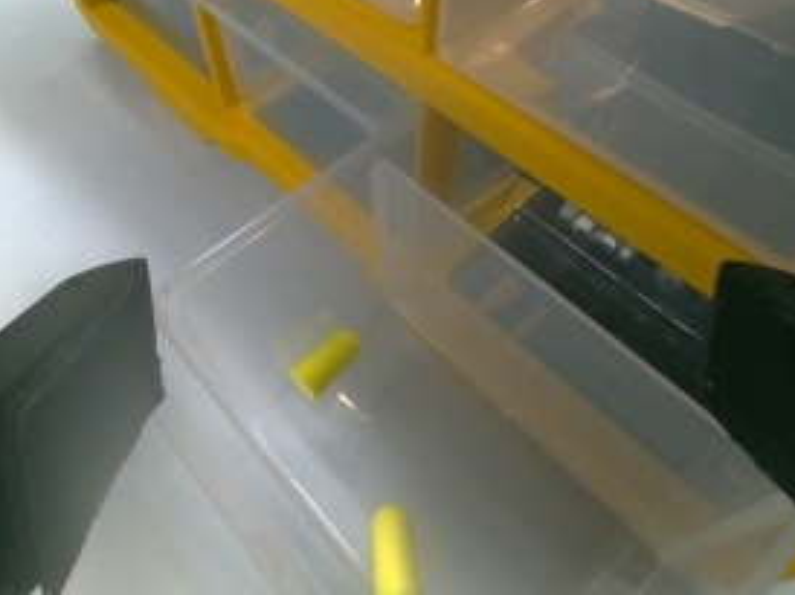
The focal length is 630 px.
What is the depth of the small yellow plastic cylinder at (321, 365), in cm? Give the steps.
True size ≈ 2.4 cm
Edges: (300, 387), (353, 334)
Size in pixels = √((353 - 300)² + (387 - 334)²) = 75 px
Depth = focal length · true size / size in pixels = 630 · 2.4 / 75 = 20.2 cm
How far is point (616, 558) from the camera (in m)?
0.193
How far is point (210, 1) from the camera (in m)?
0.213
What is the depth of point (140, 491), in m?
0.212
